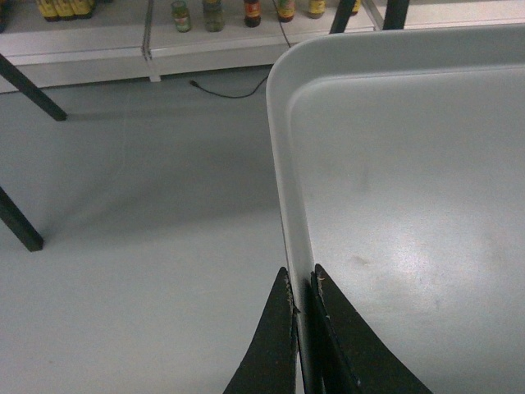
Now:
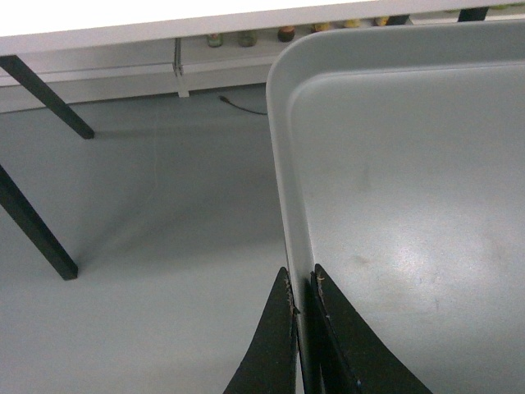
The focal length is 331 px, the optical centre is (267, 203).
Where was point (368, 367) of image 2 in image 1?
on the gripper
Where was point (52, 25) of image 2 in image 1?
out of view
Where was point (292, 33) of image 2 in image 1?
[258, 18]
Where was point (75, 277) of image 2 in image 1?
[41, 248]
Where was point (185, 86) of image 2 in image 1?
[156, 71]
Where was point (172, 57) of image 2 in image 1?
[141, 40]
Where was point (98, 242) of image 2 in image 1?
[65, 217]
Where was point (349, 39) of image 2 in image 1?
moved
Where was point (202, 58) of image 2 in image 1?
[170, 43]
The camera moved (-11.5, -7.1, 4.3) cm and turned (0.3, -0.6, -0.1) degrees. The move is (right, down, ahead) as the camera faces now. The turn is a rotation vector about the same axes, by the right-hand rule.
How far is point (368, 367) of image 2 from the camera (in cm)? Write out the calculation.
Match in image 1: it moves with the camera, so can't triangulate
Depth: about 6.3 cm
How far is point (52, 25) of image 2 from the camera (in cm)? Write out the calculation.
Match in image 1: out of view, so can't triangulate
Depth: about 36.7 cm
